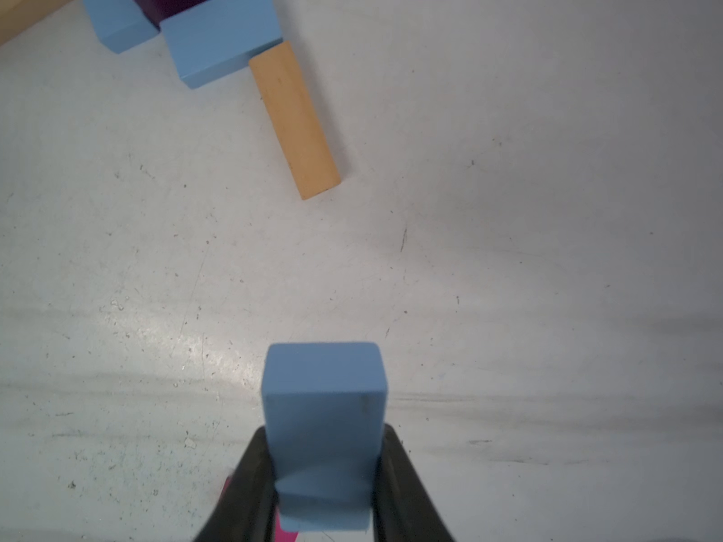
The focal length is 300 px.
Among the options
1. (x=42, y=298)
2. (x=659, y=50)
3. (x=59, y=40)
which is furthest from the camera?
(x=659, y=50)

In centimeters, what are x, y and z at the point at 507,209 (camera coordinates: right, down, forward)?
(9.0, -3.6, 20.4)

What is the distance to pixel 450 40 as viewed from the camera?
7.26 inches

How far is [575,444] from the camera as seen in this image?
237mm

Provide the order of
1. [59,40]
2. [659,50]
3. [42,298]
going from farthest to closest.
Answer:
1. [659,50]
2. [42,298]
3. [59,40]

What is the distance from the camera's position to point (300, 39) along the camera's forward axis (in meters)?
0.174

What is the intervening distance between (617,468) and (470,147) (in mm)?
242

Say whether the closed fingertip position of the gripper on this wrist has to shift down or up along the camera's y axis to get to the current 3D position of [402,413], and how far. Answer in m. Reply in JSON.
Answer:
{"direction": "down", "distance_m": 0.042}

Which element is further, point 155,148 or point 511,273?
point 511,273

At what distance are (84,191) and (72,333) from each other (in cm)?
8.9

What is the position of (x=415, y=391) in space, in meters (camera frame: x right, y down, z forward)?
(0.036, 0.078, 0.217)

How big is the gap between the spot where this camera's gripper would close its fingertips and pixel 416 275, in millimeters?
127

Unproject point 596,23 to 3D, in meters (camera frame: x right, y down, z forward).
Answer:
(0.134, -0.134, 0.194)

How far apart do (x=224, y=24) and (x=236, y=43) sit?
1.0 cm

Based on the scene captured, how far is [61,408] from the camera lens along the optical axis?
0.188 m

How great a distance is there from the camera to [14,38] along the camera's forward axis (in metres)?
0.152

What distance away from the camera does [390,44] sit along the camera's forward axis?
18.1cm

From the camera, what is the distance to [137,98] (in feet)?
0.546

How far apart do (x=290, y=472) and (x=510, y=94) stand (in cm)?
21.6

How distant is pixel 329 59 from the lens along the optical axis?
0.177 m

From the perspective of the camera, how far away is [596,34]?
195 millimetres

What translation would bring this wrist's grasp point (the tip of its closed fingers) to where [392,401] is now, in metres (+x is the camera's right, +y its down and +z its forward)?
(0.031, 0.034, 0.121)

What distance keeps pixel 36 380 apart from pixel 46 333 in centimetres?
3.4

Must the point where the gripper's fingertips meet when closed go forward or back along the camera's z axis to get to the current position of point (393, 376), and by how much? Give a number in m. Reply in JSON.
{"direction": "forward", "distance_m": 0.118}

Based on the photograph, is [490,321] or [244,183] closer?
[244,183]

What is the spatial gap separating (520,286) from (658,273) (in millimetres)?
90
